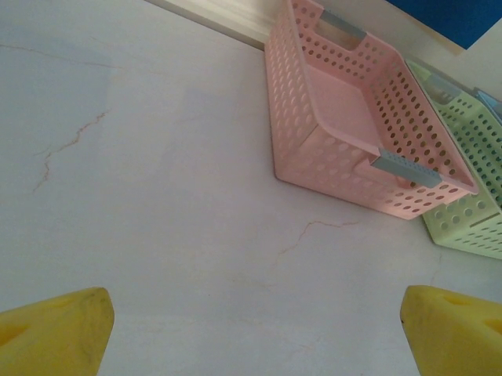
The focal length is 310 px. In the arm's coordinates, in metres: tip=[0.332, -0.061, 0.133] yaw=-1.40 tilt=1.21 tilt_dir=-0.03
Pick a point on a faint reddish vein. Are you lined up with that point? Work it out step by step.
Faint reddish vein: at (100, 117)
Where the gripper would land if it went straight down: (161, 371)
Offset right in the image ≈ -0.087 m
Offset up in the image ≈ 0.178 m
Image right, in the arm's axes = (cos(yaw), sin(yaw)) = (cos(-1.40), sin(-1.40)) = (0.170, -0.985)
Image up, in the arm's axes = (-sin(yaw), cos(yaw)) = (0.985, 0.170)
Move = offset right × image right + offset up × image up = -0.087 × (0.170, -0.985) + 0.178 × (0.985, 0.170) = (0.161, 0.116) m
New position = tip + move = (0.332, -0.061) + (0.161, 0.116) = (0.493, 0.055) m
Length of the move = √(0.161² + 0.116²) = 0.198 m
Lined up (within 0.02 m)? 0.198 ≥ 0.02, so no
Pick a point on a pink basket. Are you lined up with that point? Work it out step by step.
Pink basket: at (351, 111)
Where the gripper would land if it went straight down: (161, 371)
Offset right in the image ≈ 0.220 m
Offset up in the image ≈ 0.361 m
Image right, in the arm's axes = (cos(yaw), sin(yaw)) = (cos(-1.40), sin(-1.40)) = (0.170, -0.985)
Image up, in the arm's axes = (-sin(yaw), cos(yaw)) = (0.985, 0.170)
Move = offset right × image right + offset up × image up = 0.220 × (0.170, -0.985) + 0.361 × (0.985, 0.170) = (0.393, -0.155) m
New position = tip + move = (0.332, -0.061) + (0.393, -0.155) = (0.725, -0.216) m
Length of the move = √(0.393² + (-0.155)²) = 0.422 m
Lined up (within 0.02 m)? 0.422 ≥ 0.02, so no
